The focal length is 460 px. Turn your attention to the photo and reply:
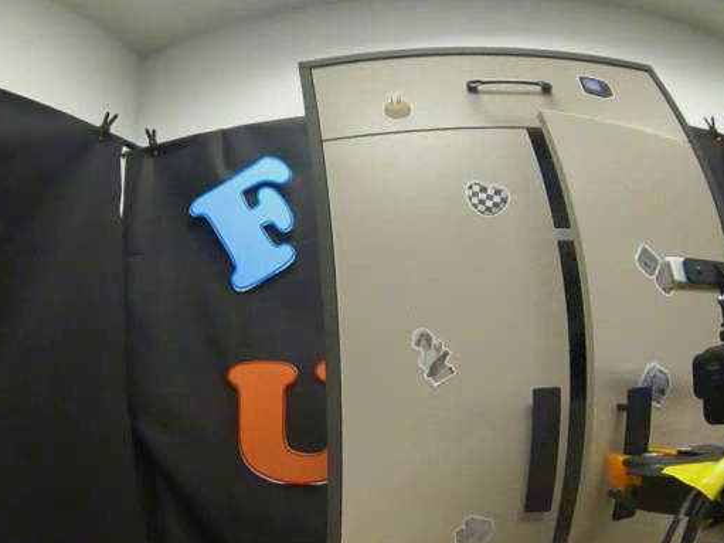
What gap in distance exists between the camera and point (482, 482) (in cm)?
44.4

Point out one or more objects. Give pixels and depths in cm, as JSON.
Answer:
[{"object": "beige shoe cabinet", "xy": [428, 278], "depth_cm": 49.8}, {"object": "handle", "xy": [506, 87], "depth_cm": 54.8}]

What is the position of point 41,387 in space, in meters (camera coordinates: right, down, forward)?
(-0.604, 0.229, 0.677)

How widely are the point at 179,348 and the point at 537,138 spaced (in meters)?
0.876

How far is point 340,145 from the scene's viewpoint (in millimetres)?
543

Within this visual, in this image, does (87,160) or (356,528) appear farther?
(87,160)

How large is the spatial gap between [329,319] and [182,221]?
28.16 inches

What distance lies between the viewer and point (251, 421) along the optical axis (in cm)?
93.0

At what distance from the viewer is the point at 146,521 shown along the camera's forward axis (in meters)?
0.830

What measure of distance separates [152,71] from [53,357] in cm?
142.1

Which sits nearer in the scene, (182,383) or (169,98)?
(182,383)

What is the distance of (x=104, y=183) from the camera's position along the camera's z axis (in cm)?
95.9

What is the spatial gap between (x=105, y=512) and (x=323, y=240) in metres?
0.813

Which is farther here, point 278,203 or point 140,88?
point 140,88

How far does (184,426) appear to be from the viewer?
92.2 centimetres

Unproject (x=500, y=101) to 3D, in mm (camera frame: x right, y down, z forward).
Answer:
(192, -259, 544)

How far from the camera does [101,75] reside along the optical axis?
1352 mm

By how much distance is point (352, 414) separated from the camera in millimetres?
471
